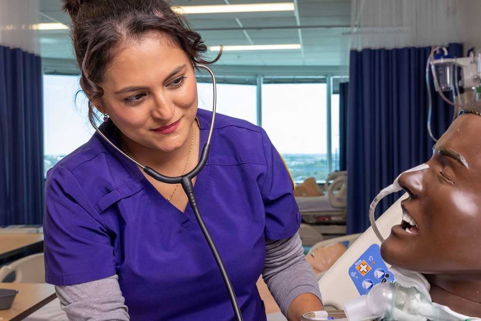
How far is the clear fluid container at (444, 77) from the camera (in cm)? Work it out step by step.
Edge pixels: (443, 63), (444, 91)
Physical size: about 18.9 cm
Apparent size = sqrt((444 - 443)^2 + (91 - 63)^2) = 28 px
Focal length: about 540 px
Depth = focal length * physical size / apparent size = 540 * 18.9 / 28 = 364.5 cm
